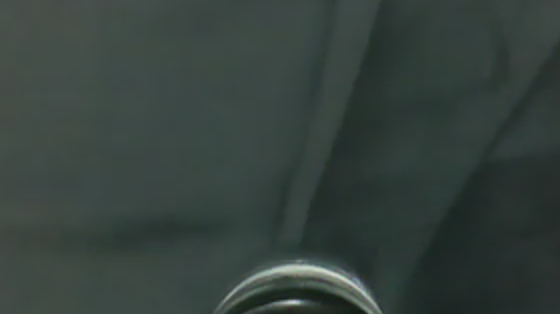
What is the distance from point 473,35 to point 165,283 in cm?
15.3

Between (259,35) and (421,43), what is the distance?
0.063m

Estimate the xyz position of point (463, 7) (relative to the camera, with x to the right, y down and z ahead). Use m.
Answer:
(0.071, -0.058, 0.346)

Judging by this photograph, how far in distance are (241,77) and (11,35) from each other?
0.294ft

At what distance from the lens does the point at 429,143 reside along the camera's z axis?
0.348 meters

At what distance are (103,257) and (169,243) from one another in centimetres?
2.6

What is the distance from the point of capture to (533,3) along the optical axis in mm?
345

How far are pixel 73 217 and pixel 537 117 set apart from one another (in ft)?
0.602

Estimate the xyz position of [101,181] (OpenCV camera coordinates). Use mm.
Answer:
(-69, 9, 352)

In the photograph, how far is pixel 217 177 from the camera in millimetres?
350

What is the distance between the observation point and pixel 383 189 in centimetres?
34.9

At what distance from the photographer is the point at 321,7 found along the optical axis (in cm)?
34.7

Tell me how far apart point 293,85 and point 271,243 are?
0.062 meters

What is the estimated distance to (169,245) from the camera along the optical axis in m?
0.352

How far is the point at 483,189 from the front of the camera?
1.141 feet

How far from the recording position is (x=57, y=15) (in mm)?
350

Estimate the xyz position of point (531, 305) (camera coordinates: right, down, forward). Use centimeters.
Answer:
(9.7, 5.7, 34.8)

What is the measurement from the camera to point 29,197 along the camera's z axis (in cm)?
35.3
